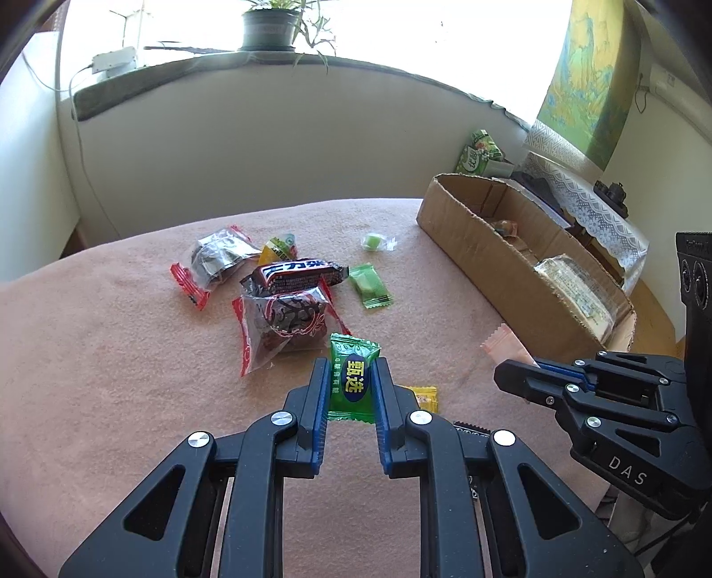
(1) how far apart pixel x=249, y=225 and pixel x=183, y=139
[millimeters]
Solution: They're about 429 mm apart.
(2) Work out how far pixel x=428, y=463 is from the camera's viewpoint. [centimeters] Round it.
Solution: About 6 cm.
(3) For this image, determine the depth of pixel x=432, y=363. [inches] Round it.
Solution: Roughly 7 in.
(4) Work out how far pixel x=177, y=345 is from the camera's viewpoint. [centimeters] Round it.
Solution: 16 cm.
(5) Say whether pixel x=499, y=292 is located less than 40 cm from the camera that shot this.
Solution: Yes.
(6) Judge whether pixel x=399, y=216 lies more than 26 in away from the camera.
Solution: No.
